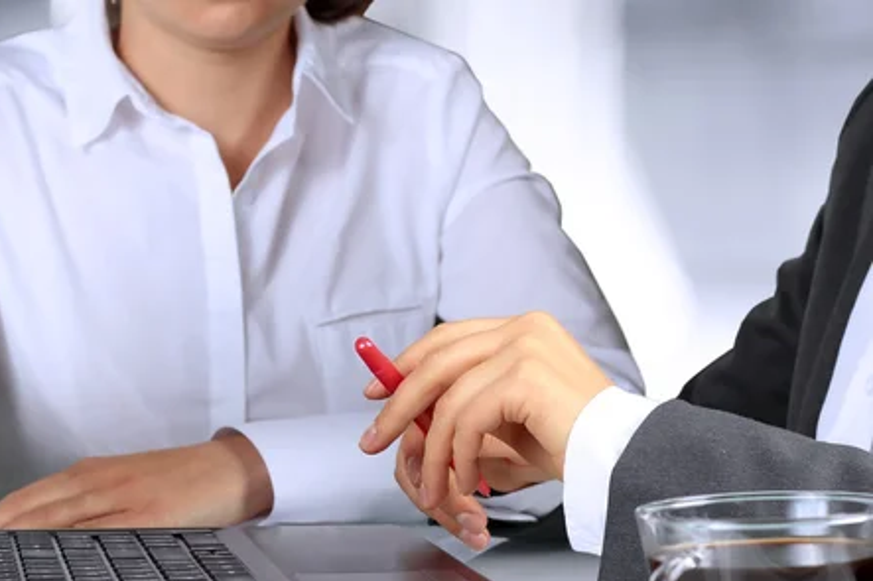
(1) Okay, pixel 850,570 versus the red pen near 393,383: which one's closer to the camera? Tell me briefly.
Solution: It's pixel 850,570.
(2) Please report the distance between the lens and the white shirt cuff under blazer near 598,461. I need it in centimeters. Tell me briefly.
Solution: Close to 94 centimeters.
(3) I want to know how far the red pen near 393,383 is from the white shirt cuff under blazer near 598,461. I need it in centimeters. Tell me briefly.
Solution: Roughly 13 centimeters.
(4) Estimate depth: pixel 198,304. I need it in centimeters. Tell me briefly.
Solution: Around 150 centimeters.
